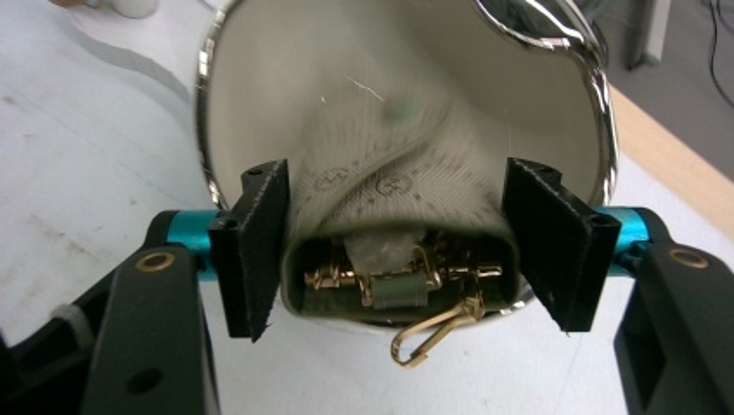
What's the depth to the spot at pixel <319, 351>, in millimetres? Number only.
171
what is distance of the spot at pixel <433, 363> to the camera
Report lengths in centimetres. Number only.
18.5
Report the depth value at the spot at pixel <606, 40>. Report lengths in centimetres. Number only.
125.7
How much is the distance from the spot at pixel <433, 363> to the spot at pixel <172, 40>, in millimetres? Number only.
201
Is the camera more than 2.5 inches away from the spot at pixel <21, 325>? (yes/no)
yes
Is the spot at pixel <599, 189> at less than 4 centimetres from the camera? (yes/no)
no
